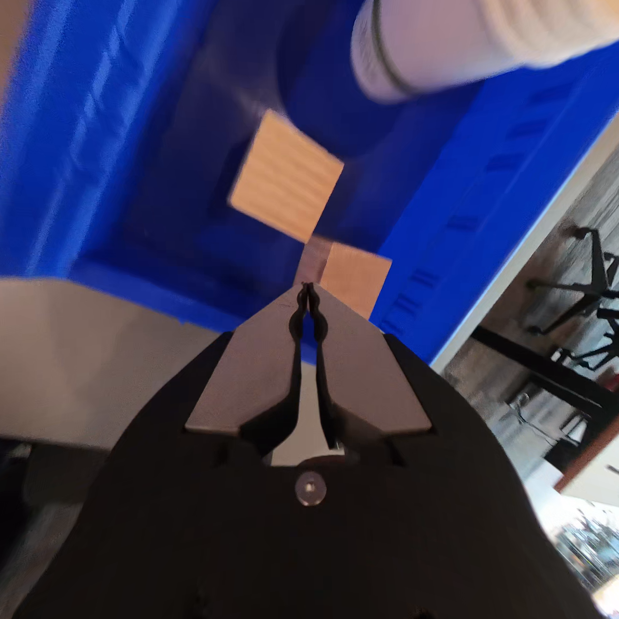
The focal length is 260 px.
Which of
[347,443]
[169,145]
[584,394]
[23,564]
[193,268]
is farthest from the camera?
[23,564]

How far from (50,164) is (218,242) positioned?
0.354 feet

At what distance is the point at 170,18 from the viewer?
10.9 centimetres

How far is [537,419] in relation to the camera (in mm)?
2329

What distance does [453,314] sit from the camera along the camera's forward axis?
0.170 metres

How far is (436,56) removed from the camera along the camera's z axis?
0.122 metres

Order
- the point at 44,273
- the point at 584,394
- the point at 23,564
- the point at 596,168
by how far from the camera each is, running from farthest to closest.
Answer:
the point at 23,564
the point at 584,394
the point at 596,168
the point at 44,273

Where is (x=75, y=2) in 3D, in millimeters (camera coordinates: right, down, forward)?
(-63, -83, 70)

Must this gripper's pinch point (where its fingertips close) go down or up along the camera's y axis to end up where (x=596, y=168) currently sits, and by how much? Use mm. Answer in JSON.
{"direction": "up", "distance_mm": 148}

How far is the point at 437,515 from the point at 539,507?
484.2 cm

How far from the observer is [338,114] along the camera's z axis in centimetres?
18.9

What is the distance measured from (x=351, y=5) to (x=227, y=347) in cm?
23.0

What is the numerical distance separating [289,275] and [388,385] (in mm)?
162

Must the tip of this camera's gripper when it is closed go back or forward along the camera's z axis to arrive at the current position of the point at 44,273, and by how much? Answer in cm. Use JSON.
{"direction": "back", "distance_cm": 3.7}

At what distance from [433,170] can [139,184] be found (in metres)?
0.227

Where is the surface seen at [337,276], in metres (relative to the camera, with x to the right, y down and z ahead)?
(0.019, -0.023, 0.177)

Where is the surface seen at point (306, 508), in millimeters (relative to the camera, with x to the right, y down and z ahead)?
(-1, 36, 47)

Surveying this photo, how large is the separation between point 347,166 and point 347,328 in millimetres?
160

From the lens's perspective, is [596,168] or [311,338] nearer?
[311,338]

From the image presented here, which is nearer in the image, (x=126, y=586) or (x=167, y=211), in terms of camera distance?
(x=126, y=586)

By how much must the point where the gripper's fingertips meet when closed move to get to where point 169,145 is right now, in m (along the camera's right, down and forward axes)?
(-0.087, -0.089, 0.011)

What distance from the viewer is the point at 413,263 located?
0.208 m

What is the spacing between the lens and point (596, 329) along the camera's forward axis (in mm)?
2028

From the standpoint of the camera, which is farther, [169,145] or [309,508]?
[169,145]

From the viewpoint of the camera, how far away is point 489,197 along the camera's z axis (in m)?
0.178

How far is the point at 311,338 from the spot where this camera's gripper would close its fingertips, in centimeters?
6.3

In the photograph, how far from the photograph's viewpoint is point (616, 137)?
290 mm
